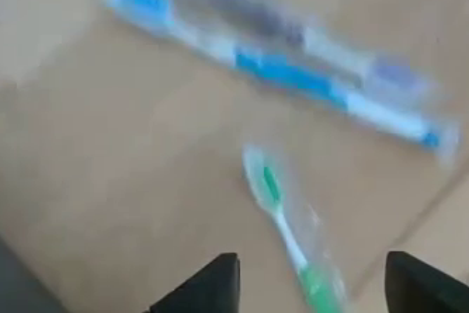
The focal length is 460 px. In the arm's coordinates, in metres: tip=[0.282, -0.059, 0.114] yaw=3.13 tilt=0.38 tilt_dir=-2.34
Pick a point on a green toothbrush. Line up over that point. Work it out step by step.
Green toothbrush: at (306, 284)
Spot straight below the gripper: (225, 209)
Offset right in the picture ≈ 0.041 m
Offset up in the picture ≈ -0.041 m
Picture right, in the arm's axes = (cos(yaw), sin(yaw)) = (cos(3.13), sin(3.13)) = (-1.000, 0.012)
Picture up, in the arm's axes = (-sin(yaw), cos(yaw)) = (-0.012, -1.000)
Move = offset right * picture right + offset up * picture up = 0.041 * (-1.000, 0.012) + (-0.041) * (-0.012, -1.000) = (-0.041, 0.041) m
Goal = tip + move = (0.282, -0.059) + (-0.041, 0.041) = (0.241, -0.018) m
Distance to move = sqrt((-0.041)^2 + 0.041^2) = 0.058 m
Already lined up (within 0.02 m)? 0.058 >= 0.02, so no
